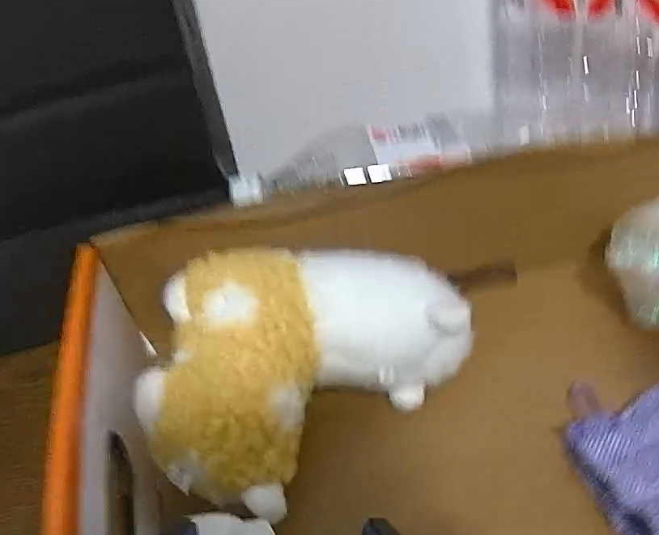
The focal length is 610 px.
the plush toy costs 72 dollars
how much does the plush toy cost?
72 dollars
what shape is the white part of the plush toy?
rounded, like a short cylinder
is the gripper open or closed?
can't tell for sure, barely any of it is in view
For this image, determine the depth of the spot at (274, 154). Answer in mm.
398 millimetres
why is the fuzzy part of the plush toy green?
it's not green, it's yellowish tan
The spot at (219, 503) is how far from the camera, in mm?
188 millimetres
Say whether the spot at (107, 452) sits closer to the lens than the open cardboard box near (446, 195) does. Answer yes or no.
Yes
